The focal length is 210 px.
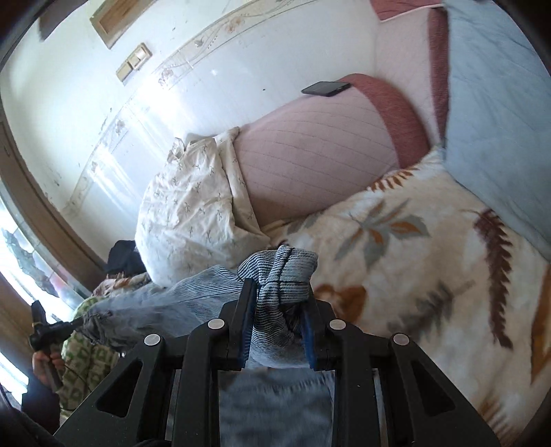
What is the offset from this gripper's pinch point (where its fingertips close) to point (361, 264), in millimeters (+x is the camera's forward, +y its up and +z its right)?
(165, -17, 130)

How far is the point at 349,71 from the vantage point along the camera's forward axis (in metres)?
0.503

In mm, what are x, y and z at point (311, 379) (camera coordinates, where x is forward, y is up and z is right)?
(196, -175, 44)

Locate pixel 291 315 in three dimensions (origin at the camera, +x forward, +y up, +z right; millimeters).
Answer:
(106, -47, 9)

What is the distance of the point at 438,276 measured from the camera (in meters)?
0.204

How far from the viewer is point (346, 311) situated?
0.828 feet

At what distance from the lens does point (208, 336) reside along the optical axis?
68 mm

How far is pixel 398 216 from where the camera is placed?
0.314 metres

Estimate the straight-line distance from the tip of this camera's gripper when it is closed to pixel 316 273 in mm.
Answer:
217

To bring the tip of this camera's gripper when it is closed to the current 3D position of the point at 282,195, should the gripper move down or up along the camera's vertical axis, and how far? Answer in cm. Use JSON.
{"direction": "up", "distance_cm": 11.0}

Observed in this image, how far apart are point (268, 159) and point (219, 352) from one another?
432 millimetres

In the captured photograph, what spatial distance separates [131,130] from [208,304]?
2.787 ft

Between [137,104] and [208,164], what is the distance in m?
0.502

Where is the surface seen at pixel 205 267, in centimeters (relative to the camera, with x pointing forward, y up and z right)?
(46.8, -9.1, -16.0)

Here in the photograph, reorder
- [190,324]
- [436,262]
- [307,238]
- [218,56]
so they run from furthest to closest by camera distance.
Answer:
[218,56] → [307,238] → [436,262] → [190,324]

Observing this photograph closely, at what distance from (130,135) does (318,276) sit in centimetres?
86.8

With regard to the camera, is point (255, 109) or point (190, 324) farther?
point (255, 109)

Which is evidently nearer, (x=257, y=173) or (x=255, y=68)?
(x=257, y=173)

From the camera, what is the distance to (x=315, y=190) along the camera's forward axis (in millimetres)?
444

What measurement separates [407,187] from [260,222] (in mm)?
338

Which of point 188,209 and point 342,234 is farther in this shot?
point 188,209

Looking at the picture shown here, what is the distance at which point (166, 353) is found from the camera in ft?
0.201

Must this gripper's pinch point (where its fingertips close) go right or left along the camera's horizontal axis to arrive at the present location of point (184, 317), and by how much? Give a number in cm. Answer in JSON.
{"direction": "left", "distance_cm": 8.3}

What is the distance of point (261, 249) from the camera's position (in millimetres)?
454

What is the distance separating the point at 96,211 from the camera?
0.910 meters

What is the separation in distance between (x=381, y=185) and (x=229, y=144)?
371 millimetres

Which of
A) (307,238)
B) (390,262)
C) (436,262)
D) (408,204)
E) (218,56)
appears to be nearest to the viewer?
(436,262)
